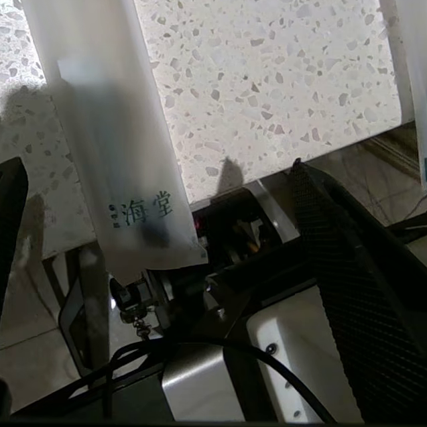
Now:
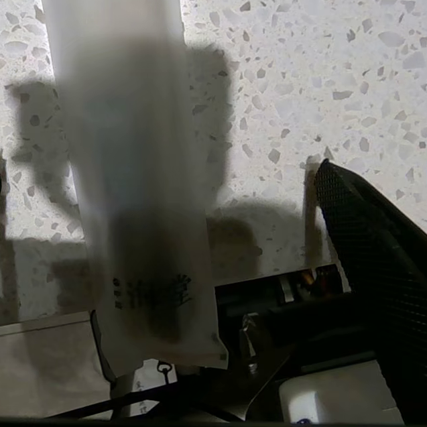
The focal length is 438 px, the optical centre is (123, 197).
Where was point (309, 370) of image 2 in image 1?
[268, 303]
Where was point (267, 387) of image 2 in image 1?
[236, 325]
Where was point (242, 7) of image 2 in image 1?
out of view
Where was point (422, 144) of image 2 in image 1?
[319, 72]
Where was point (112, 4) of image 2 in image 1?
out of view
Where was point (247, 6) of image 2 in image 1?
out of view
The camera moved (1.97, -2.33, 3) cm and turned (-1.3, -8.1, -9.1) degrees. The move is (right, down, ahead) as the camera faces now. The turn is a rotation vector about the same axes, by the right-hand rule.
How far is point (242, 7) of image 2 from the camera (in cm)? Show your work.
In image 1: out of view, so can't triangulate
Depth: about 12.5 cm
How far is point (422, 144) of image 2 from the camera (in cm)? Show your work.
In image 1: (319, 72)
Lens distortion: small
With the camera's turn undone = (319, 72) rotated by (1.3, 8.1, 9.1) degrees = (421, 91)
Parallax in y = 91 - 144 = -53 px
Pixels from centre = 91 - 197 = -106 px
Depth = (focal length * move down - pixels from centre * move ahead) / parallax = (438 * (-2.33) - (-106) * 3) / (-53) = (-1020.54 - (-318)) / (-53) = -702.54 / (-53) = 13.3 cm
